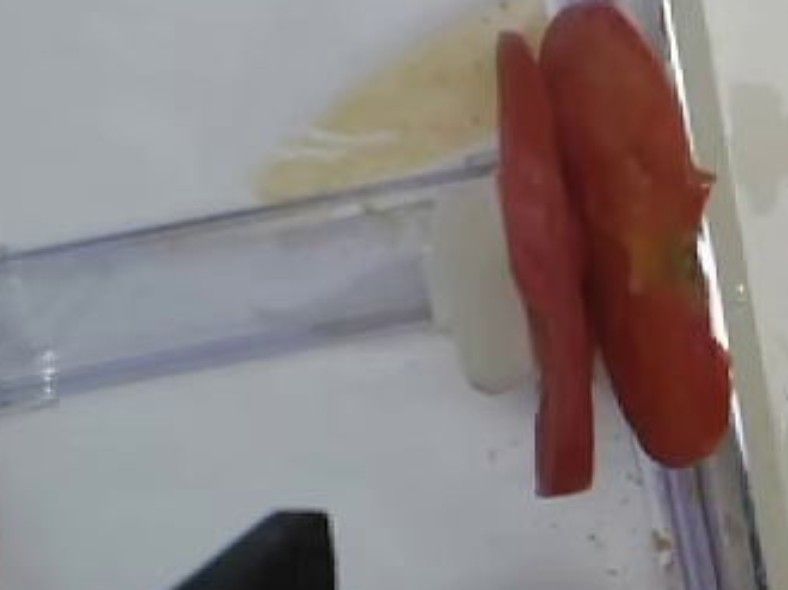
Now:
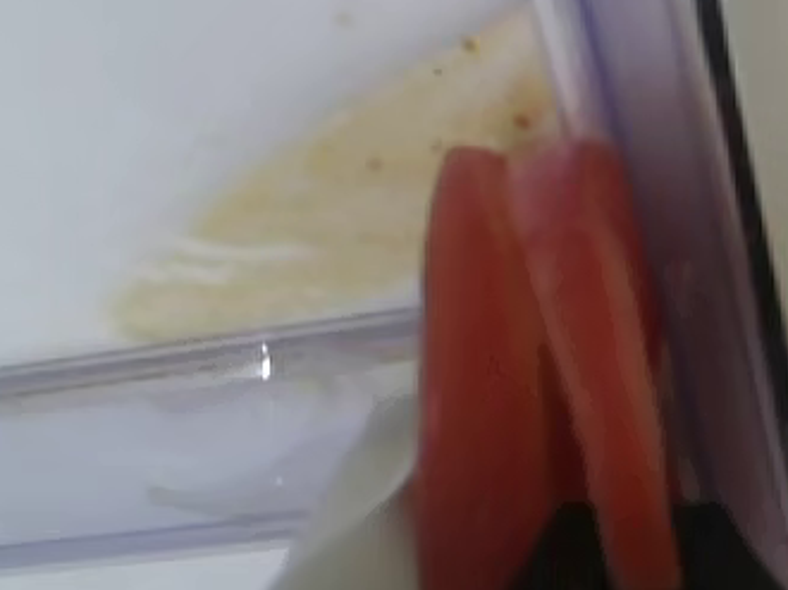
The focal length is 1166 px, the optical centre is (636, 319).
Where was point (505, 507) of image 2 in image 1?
[548, 193]
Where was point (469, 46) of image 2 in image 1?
[503, 6]
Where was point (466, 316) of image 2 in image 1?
[526, 99]
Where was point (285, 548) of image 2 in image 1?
[351, 355]
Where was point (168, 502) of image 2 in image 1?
[272, 325]
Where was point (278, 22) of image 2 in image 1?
out of view
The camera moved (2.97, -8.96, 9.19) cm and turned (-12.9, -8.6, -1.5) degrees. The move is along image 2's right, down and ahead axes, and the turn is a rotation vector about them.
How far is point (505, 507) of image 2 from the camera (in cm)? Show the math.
In image 1: (548, 193)
Lens distortion: small
Without the rotation = (548, 193) rotated by (12.9, 8.6, 1.5) degrees = (731, -85)
Parallax in y = -85 − 507 = -592 px
Pixels from centre = -85 − 319 = -404 px
Depth = (focal length × move down − pixels from centre × move ahead) ÷ parallax = (1166 × (-8.96) − (-404) × 9.19) ÷ (-592) = (-10447.36 − (-3712.76)) ÷ (-592) = -6734.6 ÷ (-592) = 11.4 cm
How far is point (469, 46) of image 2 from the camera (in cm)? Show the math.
In image 1: (503, 6)
Lens distortion: small
Without the rotation = (503, 6) rotated by (12.9, 8.6, 1.5) degrees = (688, -298)
Parallax in y = -298 − 46 = -344 px
Pixels from centre = -298 − 319 = -617 px
Depth = (focal length × move down − pixels from centre × move ahead) ÷ parallax = (1166 × (-8.96) − (-617) × 9.19) ÷ (-344) = (-10447.36 − (-5670.23)) ÷ (-344) = -4777.13 ÷ (-344) = 13.9 cm
